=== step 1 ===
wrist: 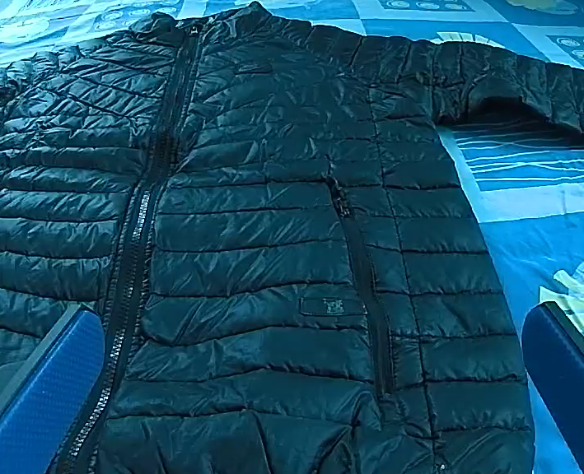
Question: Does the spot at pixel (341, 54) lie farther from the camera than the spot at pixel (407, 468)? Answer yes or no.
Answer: Yes.

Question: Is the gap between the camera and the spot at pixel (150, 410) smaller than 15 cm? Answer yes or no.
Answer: No.

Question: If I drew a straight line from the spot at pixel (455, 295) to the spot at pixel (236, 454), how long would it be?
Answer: About 16.3 cm.

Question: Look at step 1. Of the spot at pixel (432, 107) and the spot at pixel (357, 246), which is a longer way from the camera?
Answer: The spot at pixel (432, 107).

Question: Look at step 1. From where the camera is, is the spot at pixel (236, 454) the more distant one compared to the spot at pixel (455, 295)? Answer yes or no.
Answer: No.

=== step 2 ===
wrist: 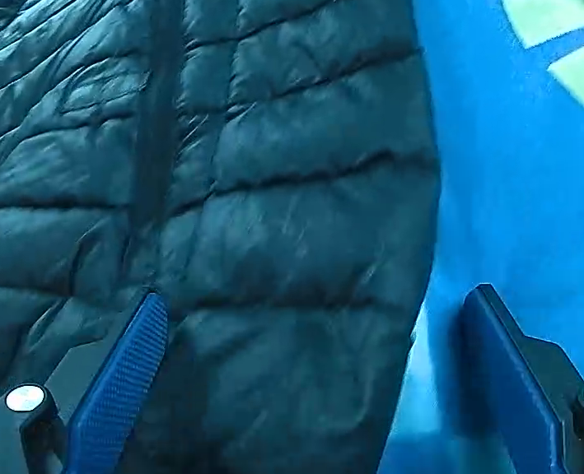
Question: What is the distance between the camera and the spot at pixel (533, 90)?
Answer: About 13.9 cm.

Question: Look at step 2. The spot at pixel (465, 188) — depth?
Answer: About 13.8 cm.

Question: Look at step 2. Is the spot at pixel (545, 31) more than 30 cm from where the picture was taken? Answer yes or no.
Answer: No.

